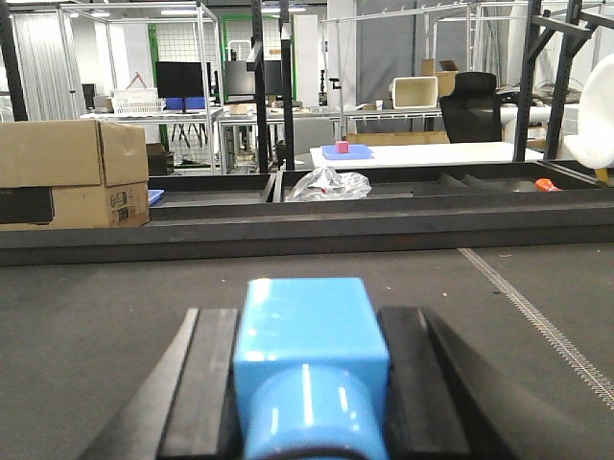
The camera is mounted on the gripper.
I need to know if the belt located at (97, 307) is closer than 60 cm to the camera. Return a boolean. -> false
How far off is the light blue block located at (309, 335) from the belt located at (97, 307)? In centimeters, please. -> 79
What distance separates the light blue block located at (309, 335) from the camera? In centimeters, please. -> 9
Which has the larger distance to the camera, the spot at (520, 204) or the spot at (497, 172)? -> spot at (497, 172)
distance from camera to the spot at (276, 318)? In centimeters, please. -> 10
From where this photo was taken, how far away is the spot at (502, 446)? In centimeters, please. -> 7
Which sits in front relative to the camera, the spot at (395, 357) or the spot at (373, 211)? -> spot at (395, 357)
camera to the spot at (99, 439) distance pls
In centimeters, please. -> 7
